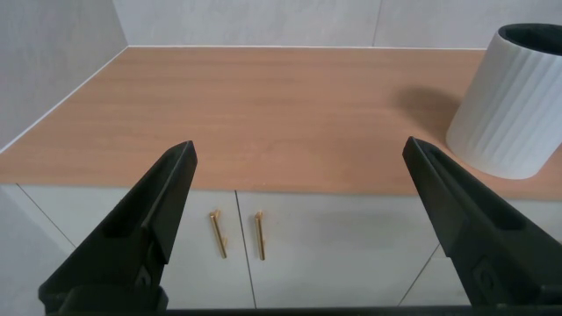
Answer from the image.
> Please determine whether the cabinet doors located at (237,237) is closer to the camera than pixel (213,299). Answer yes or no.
Yes.
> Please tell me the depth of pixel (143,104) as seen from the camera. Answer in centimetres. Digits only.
62.1
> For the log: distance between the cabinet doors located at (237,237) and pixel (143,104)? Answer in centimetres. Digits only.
35.1
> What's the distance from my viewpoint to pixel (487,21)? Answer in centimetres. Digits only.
82.9
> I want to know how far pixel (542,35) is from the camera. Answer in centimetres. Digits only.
41.5
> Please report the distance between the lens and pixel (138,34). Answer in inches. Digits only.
34.2
